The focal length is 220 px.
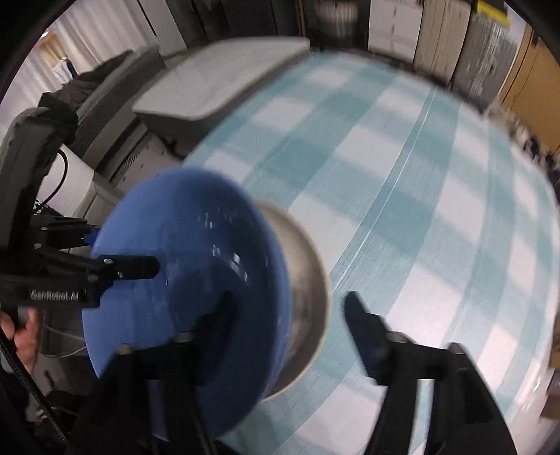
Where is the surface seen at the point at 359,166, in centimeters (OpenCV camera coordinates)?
(9.0, -9.8, 25.7)

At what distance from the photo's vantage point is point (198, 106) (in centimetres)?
48.9

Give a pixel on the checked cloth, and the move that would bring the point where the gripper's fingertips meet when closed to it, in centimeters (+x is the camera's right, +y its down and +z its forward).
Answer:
(403,175), offset (14.9, -12.5, 11.7)

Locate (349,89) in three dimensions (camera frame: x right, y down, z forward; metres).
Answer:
(0.111, -0.286, 0.315)

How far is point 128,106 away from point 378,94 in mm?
1475

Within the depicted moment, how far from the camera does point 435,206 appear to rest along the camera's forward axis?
22.8 cm

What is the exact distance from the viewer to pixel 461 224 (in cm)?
21.6

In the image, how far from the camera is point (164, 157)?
0.930 metres

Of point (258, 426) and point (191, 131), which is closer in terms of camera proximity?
point (258, 426)

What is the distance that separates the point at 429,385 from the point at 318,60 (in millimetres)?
633

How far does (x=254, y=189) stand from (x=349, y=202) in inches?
4.65

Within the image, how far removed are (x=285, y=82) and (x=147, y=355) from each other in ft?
1.504

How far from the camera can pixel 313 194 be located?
0.251 metres

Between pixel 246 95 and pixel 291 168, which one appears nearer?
pixel 291 168

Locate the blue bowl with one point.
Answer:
[189,252]

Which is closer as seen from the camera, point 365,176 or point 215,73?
point 365,176

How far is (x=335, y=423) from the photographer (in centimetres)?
16.7

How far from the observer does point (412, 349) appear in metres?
0.069

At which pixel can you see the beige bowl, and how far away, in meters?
[312, 280], 0.196 meters

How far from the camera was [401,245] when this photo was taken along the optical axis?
0.220 metres
